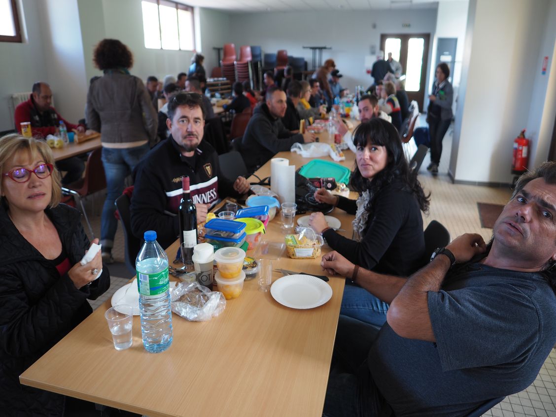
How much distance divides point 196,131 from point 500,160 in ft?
14.5

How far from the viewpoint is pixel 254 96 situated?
7098mm

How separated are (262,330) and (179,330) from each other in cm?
26

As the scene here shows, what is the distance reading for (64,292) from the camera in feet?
4.21

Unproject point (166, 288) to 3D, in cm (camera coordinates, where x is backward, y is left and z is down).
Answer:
(-115, 32, 23)

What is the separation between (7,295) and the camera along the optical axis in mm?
1221

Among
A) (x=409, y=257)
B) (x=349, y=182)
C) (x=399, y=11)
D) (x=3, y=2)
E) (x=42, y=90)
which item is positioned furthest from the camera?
(x=399, y=11)

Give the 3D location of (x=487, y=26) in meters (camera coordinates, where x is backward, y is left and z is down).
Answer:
(-4.68, -2.43, -2.11)

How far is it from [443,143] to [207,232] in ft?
25.4

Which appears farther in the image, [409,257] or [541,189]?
[409,257]

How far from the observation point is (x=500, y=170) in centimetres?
519

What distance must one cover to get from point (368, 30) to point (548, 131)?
985 cm

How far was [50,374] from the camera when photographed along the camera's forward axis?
1068 millimetres

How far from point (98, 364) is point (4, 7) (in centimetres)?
714

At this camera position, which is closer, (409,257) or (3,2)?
(409,257)

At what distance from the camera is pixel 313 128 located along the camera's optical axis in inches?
199

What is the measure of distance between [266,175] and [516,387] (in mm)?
2217

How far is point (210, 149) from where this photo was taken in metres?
2.45

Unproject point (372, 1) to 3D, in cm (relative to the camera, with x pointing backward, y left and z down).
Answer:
(-1067, -250, -548)

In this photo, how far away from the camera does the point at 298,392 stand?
102 cm

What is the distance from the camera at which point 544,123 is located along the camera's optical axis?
4.40 metres

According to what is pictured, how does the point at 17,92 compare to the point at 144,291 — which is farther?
the point at 17,92

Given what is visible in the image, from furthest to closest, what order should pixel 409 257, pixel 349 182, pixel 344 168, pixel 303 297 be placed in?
pixel 344 168
pixel 349 182
pixel 409 257
pixel 303 297
